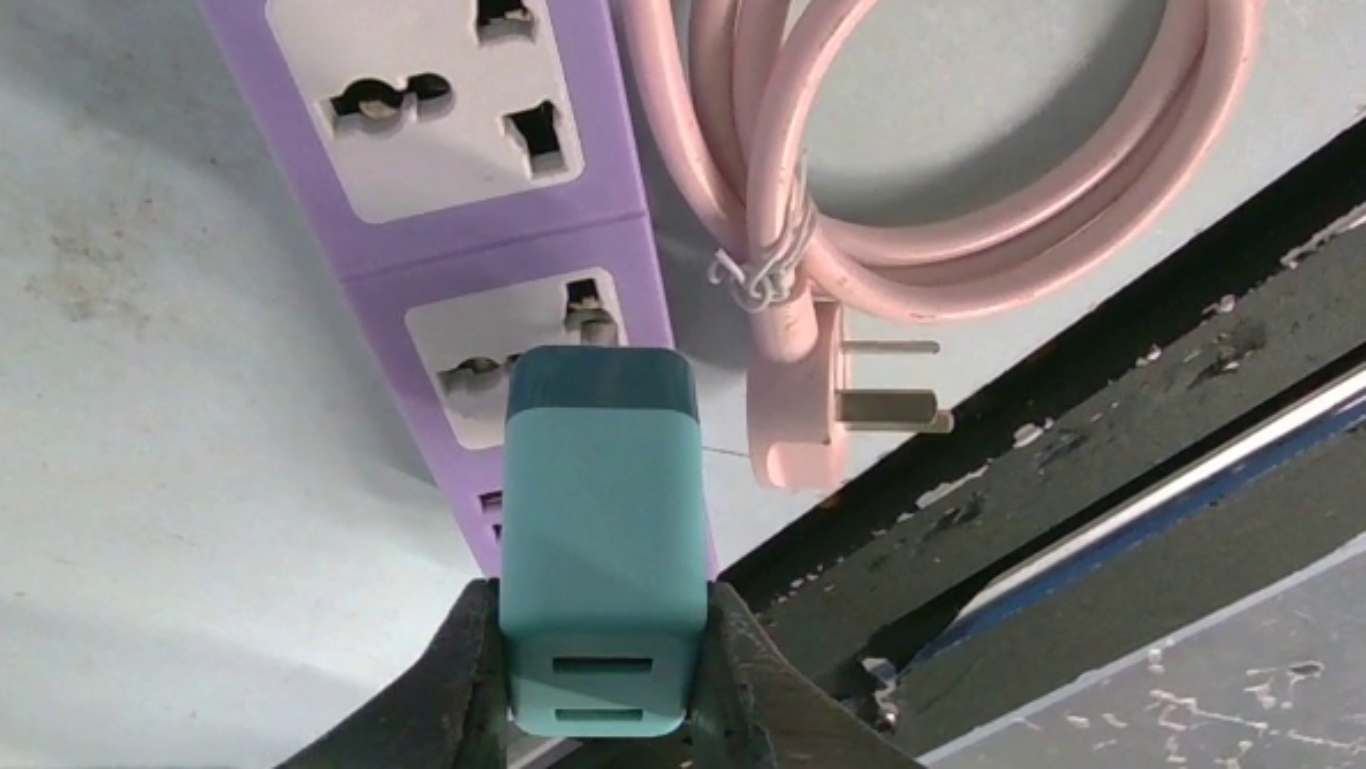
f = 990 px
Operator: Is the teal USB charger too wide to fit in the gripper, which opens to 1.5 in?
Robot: nope
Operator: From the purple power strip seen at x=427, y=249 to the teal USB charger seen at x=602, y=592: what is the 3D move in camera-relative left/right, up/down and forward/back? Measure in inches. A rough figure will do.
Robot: 1 right / 2 down / 1 back
